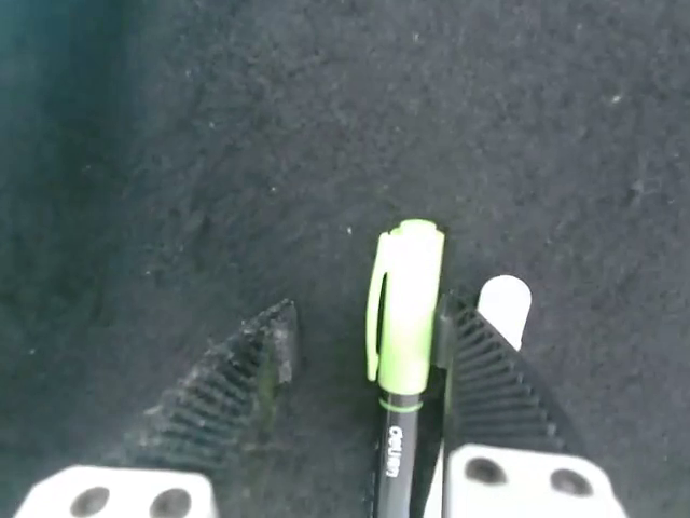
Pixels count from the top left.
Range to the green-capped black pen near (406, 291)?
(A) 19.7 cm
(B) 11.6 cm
B
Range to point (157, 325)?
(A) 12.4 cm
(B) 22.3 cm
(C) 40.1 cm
A
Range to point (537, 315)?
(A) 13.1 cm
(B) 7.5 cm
A
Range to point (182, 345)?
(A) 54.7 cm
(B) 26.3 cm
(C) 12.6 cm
C
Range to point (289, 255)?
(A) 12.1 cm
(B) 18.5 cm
A
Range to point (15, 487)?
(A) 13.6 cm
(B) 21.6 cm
A
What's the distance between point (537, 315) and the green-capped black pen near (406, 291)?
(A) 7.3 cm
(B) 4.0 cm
B
